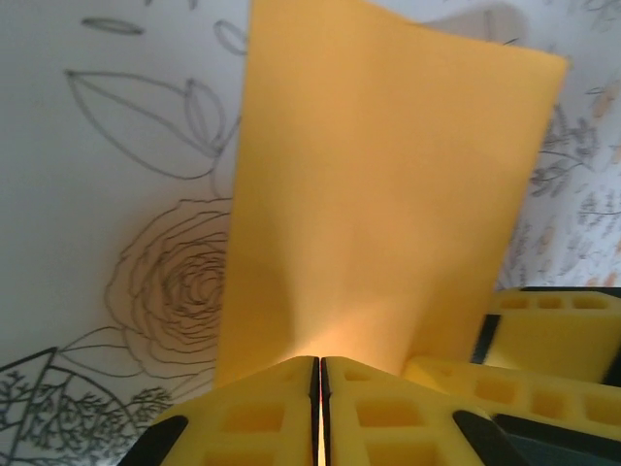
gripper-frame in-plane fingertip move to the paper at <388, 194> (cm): right by 1.8, up by 3.7
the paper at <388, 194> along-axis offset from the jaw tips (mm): 25
